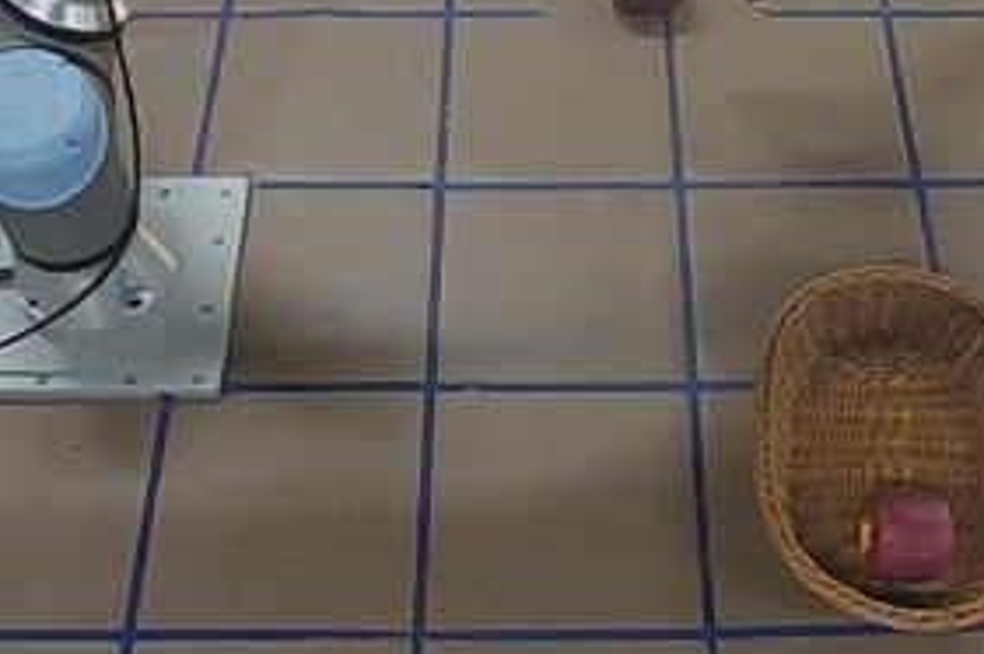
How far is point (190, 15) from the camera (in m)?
1.416
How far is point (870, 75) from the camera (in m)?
1.368
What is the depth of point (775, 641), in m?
1.056
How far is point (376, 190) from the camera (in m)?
1.299
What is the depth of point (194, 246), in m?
1.241
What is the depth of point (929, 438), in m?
1.129
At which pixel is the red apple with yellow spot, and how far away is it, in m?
(905, 540), 1.008 m
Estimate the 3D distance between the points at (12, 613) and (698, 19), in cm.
92.1
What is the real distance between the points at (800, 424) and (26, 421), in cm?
69.0
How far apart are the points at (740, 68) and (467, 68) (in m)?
0.291
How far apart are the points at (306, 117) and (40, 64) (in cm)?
34.0
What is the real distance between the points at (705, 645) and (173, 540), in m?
0.460
